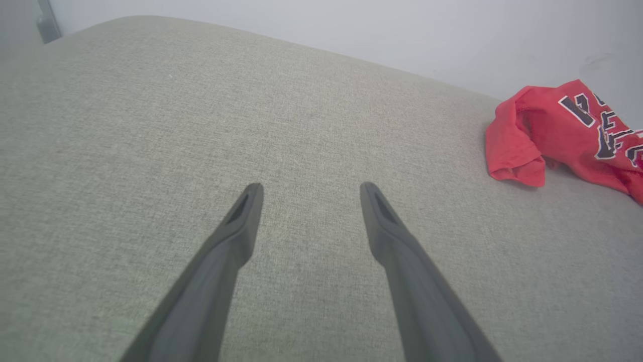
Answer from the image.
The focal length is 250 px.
The point at column 90, row 161 from the point at column 358, row 48, distance?
(A) 60.0 cm (B) 125.9 cm
A

Can you tell if the point at column 268, row 34 is more than 93 cm away from the camera?
(A) No (B) Yes
A

The point at column 90, row 161 nearer to the lens than the point at column 450, row 162?
(A) Yes (B) No
A

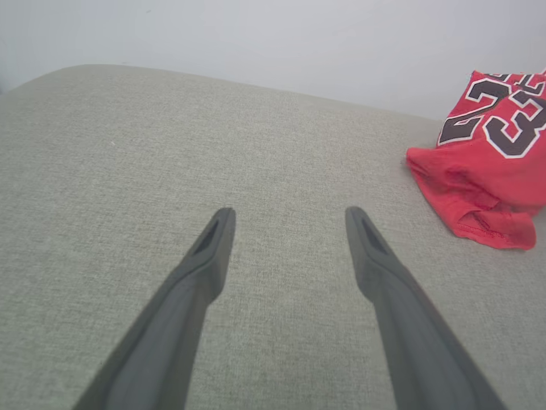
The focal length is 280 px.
The point at column 507, row 314 from the garment at pixel column 524, row 137, distance?
(A) 7.0 cm (B) 14.7 cm (C) 30.8 cm (D) 64.6 cm
B

Can you tell if the garment at pixel column 524, row 137 is more than 40 cm away from the camera?
(A) Yes (B) No
B

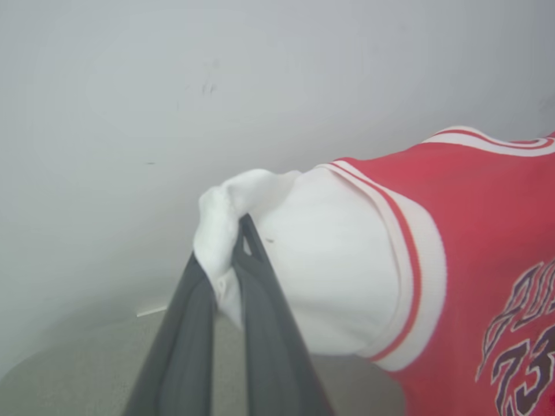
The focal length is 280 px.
The point at column 382, row 77 from the point at column 457, row 68, distance?
(A) 12.0 cm (B) 6.6 cm
A

Can you tell if the point at column 365, row 84 is more than 30 cm away from the camera?
(A) Yes (B) No
A

